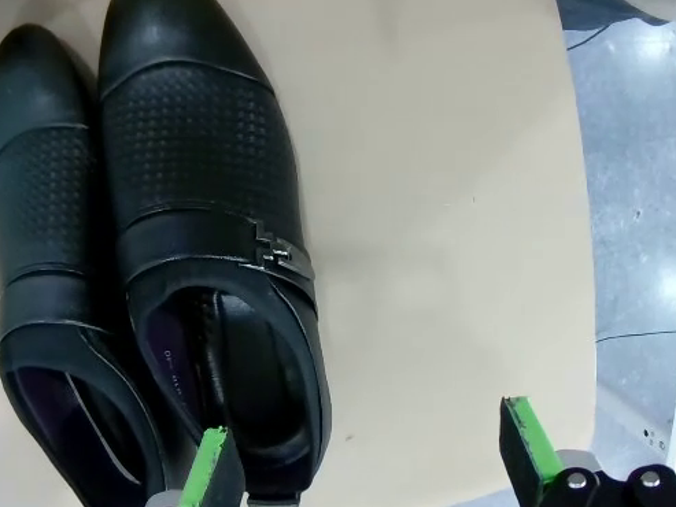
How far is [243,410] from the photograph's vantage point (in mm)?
221

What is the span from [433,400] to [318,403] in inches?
4.74

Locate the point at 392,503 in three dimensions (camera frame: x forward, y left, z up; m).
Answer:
(0.324, -0.037, -0.179)

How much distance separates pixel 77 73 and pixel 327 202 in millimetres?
154

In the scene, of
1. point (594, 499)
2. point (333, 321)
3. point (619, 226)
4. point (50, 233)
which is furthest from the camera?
point (619, 226)

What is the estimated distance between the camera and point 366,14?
25.5 centimetres

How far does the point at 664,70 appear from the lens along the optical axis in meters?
1.175

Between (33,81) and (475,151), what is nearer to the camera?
(33,81)

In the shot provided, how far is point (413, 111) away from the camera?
270 millimetres

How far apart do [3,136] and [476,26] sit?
26.8 centimetres

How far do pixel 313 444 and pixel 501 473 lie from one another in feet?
0.618

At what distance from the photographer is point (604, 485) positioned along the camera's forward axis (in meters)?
0.087

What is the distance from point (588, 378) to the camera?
320mm

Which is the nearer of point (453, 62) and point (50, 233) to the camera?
point (50, 233)

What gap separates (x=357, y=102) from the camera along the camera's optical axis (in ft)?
0.871

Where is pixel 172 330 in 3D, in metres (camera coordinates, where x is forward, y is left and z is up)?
(0.203, 0.071, -0.033)

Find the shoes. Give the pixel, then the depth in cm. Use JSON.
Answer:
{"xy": [204, 211], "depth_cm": 19.3}

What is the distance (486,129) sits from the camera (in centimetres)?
27.5
